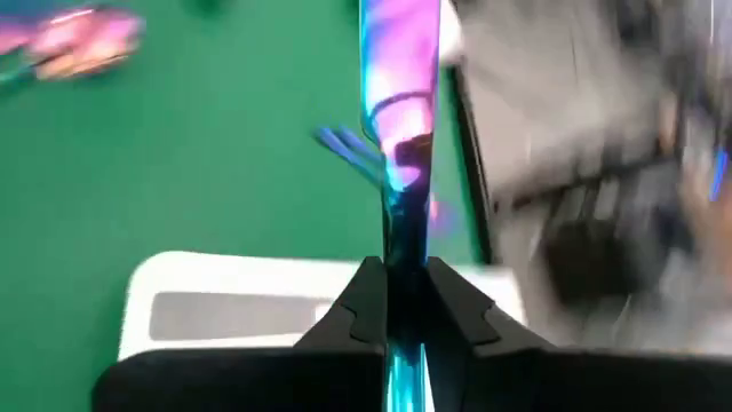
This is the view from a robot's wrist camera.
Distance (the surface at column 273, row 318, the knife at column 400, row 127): 24 cm
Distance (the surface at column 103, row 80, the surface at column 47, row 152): 7 cm
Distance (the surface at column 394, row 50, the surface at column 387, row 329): 6 cm
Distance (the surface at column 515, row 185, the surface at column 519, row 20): 182 cm
